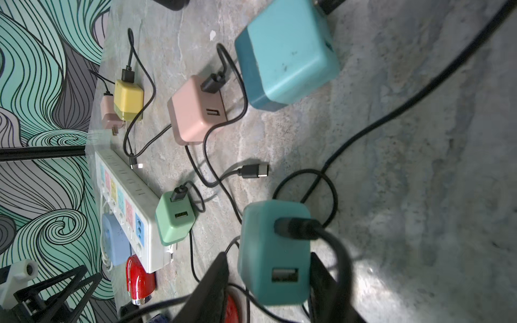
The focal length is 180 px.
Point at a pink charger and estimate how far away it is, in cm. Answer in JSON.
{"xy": [196, 108], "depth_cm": 13.6}
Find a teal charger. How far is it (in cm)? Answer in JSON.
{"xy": [284, 291], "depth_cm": 7.2}
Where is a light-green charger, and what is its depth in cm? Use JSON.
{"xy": [175, 212], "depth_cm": 18.5}
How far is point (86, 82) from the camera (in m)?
0.485
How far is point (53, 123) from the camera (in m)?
0.571
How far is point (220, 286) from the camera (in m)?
0.084
